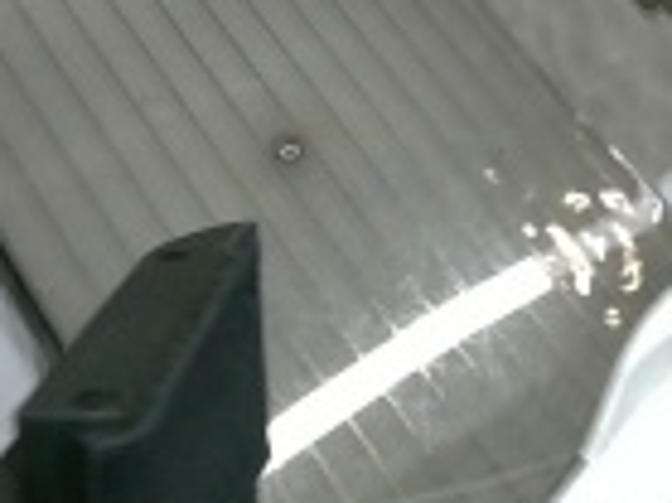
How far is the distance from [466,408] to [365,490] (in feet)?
0.10

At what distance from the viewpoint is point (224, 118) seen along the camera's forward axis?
26.3 centimetres

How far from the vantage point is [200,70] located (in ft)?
0.88

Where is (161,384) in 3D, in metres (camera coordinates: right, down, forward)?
(-0.012, 0.009, 0.075)

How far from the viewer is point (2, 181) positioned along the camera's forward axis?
249 millimetres

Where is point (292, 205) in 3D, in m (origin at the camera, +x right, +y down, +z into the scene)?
(-0.010, -0.011, 0.254)

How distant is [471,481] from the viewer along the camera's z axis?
0.23m

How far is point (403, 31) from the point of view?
281 mm

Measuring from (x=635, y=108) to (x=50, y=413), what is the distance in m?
0.21

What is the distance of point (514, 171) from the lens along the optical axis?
0.868 feet

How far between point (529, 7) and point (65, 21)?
0.392 ft

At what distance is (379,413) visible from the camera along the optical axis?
0.763ft

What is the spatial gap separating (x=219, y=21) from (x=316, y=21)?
0.03 m

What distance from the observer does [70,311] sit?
0.774 ft

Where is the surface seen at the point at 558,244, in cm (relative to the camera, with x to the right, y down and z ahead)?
(5.5, -0.2, 25.6)

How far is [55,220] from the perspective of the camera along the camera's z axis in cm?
24.6

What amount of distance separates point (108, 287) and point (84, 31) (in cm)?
7.2

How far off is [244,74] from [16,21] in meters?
0.06
